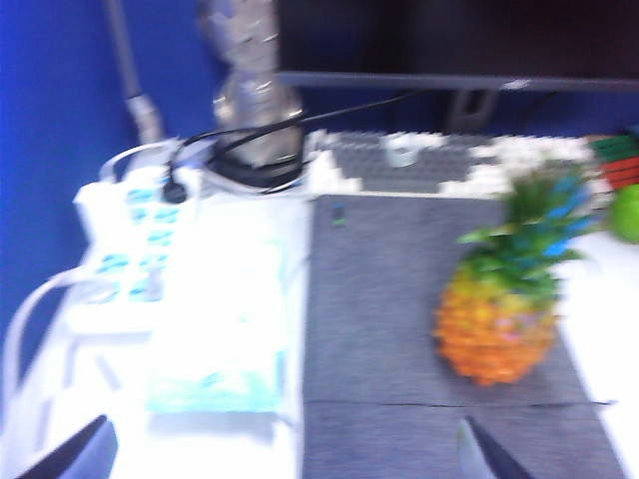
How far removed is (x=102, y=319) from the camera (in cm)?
45.6

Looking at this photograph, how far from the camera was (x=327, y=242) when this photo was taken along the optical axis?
0.56m

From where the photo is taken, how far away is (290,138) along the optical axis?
66.0cm

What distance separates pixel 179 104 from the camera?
728 mm

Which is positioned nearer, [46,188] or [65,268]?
[46,188]

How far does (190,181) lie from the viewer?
2.059ft

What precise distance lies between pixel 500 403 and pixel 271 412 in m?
0.21

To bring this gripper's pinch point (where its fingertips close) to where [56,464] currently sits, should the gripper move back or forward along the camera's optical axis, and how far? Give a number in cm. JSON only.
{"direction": "back", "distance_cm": 1.7}

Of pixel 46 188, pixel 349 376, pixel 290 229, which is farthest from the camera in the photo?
pixel 290 229

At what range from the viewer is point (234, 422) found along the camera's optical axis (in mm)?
412

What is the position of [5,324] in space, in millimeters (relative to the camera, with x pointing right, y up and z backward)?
(-285, -74, -401)

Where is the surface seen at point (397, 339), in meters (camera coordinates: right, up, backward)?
(0.071, -0.101, -0.462)

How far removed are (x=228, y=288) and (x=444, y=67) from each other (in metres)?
0.38

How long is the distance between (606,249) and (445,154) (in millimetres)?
256

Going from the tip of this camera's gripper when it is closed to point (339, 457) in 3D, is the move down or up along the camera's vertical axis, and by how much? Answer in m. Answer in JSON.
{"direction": "down", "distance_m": 0.137}

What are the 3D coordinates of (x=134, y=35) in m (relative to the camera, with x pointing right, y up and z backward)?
(-0.277, 0.294, -0.652)

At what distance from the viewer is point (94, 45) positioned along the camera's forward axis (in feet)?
1.91

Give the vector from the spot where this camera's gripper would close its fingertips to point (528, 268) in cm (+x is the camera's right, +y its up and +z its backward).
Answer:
(17.0, 1.5, -26.9)

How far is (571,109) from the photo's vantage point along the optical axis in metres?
0.76

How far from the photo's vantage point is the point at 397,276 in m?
0.53

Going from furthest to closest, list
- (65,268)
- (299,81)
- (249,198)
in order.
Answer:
1. (249,198)
2. (299,81)
3. (65,268)

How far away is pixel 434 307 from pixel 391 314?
0.166 ft

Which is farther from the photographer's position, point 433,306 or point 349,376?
point 433,306

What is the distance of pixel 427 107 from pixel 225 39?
1.135ft

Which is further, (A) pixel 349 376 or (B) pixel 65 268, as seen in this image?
(B) pixel 65 268

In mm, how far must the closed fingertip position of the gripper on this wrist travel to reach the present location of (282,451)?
336

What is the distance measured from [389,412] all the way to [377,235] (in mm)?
237
